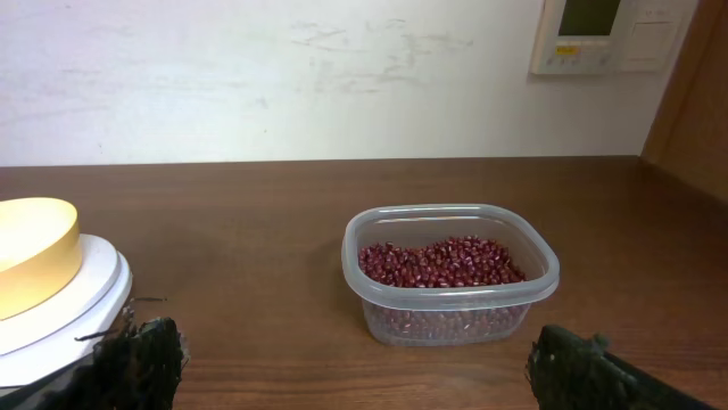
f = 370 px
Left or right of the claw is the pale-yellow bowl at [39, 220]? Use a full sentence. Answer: Aligning the TCP with the pale-yellow bowl at [39, 220] requires a shift to the left.
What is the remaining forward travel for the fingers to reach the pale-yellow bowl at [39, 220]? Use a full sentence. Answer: In the gripper's forward direction, the gap from the tips to the pale-yellow bowl at [39, 220] measures 22cm.
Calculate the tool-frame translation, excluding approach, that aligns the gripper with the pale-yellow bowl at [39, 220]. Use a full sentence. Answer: To line the gripper up with the pale-yellow bowl at [39, 220] in its own frame, it should move 29cm left and 8cm down.
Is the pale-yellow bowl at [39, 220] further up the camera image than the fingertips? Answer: Yes.
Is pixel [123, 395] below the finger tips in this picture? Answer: Yes.
